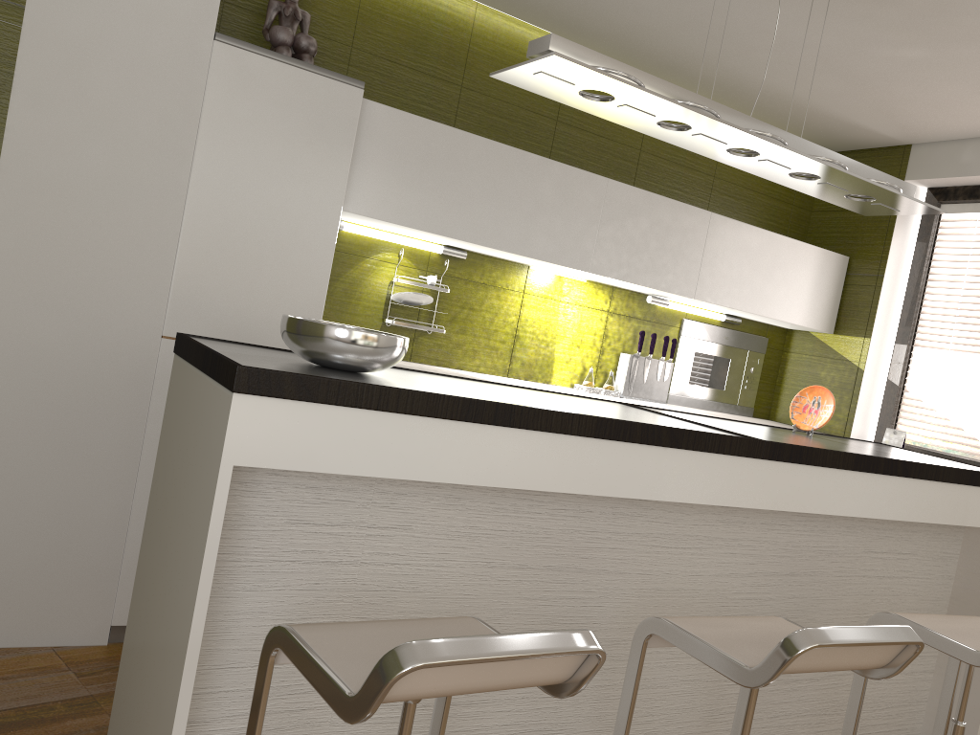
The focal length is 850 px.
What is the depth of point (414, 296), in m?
3.650
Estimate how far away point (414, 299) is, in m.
3.649
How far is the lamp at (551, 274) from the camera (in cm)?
413.5
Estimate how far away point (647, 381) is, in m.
4.294
